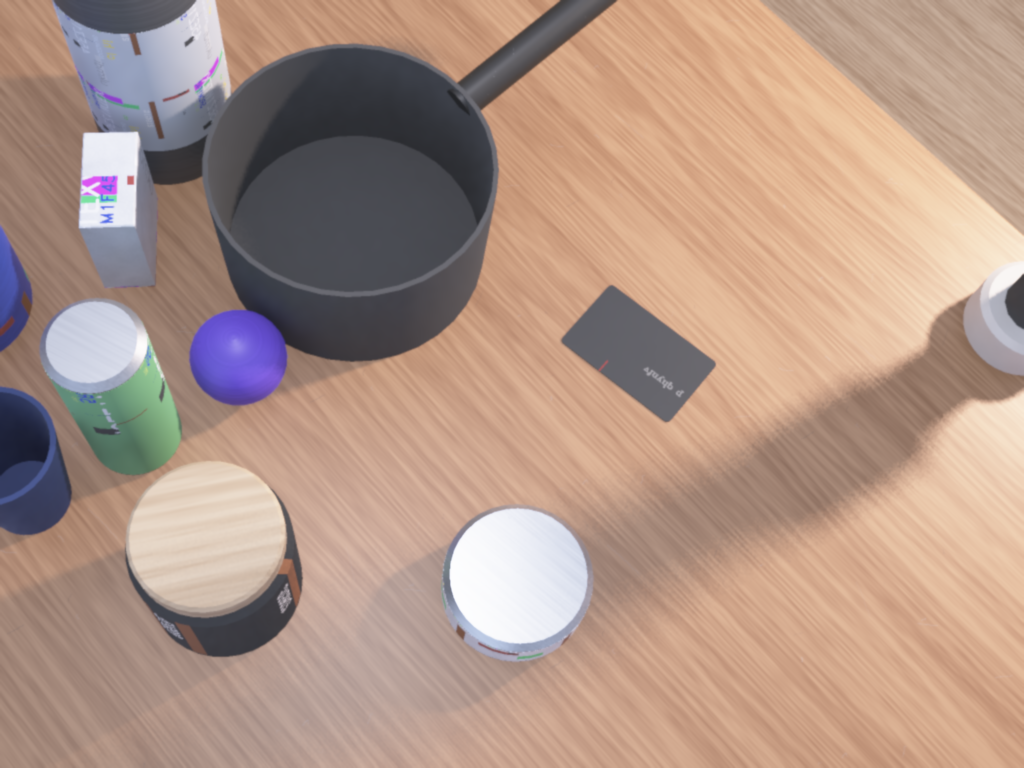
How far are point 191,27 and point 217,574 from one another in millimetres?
305

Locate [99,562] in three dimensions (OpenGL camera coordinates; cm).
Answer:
(-23.6, -10.2, -76.3)

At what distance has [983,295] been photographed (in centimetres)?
84.4

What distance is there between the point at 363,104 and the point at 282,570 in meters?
0.322

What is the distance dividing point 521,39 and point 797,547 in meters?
0.348

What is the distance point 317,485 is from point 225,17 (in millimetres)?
345

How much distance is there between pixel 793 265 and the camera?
0.878m

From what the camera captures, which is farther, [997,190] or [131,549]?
[997,190]

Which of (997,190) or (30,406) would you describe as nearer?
(30,406)

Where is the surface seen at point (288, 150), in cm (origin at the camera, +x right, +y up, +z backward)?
(-14.6, 15.3, -87.2)

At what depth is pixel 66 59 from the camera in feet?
2.924

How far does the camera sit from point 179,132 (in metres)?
0.812

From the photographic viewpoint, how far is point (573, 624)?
0.739m

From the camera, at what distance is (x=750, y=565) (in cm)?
79.5

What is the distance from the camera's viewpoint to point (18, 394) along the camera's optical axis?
0.707 metres

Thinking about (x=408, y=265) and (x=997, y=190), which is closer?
(x=408, y=265)

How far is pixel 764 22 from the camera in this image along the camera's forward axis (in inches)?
37.54

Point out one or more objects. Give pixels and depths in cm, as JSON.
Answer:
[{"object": "jar", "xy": [214, 558], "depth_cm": 66.6}, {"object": "can", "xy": [516, 582], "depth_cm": 74.3}]
